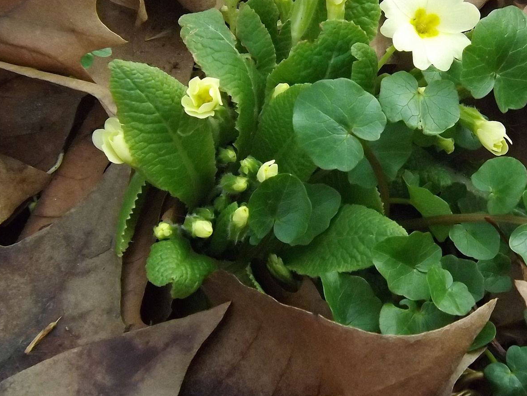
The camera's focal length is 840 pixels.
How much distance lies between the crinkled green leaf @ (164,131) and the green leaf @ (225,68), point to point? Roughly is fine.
Roughly 3 centimetres.
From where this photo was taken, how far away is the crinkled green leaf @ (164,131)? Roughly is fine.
Roughly 25 centimetres.
